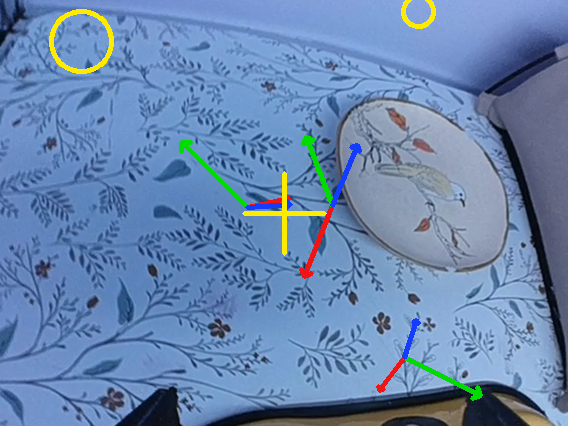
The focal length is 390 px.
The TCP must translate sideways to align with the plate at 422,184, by 3.9 inches right.
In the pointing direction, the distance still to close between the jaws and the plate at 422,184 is 11.4 inches.
